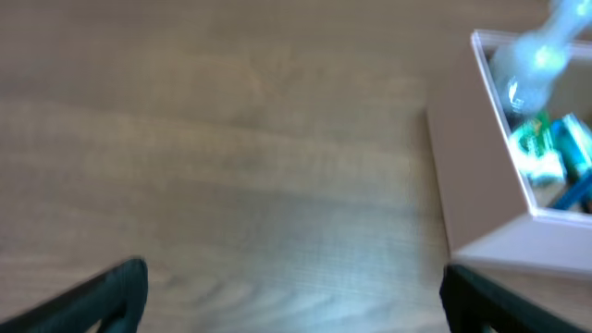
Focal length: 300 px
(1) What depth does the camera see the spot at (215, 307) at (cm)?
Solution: Approximately 23.6 centimeters.
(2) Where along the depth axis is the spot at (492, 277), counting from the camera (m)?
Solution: Approximately 0.260 meters.
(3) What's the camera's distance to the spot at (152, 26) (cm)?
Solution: Approximately 41.9 centimeters.
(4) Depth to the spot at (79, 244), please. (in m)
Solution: Approximately 0.255 meters.
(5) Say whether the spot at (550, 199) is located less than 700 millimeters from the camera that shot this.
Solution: Yes.
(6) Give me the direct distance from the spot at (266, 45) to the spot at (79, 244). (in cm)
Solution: Approximately 31.5 centimeters.
